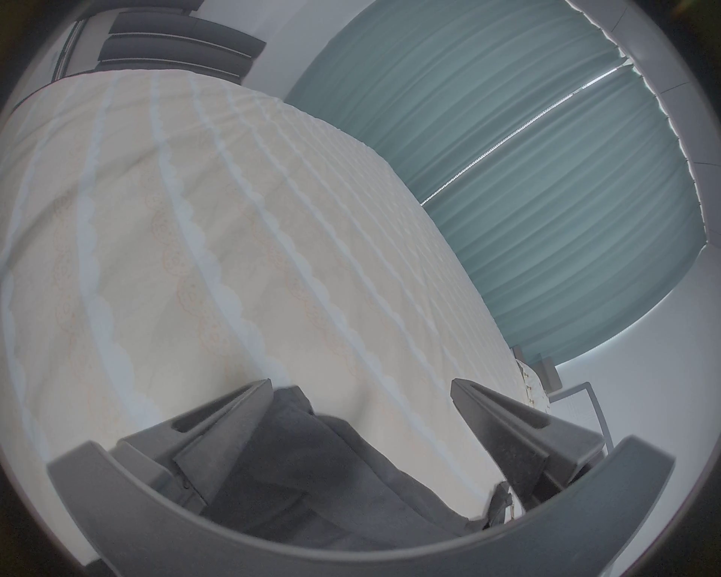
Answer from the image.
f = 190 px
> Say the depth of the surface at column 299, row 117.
16.2 in.
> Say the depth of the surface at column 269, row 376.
4.5 in.
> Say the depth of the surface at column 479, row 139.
36.0 in.
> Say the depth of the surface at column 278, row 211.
7.6 in.
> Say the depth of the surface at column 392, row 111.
42.2 in.
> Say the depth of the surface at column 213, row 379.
3.5 in.
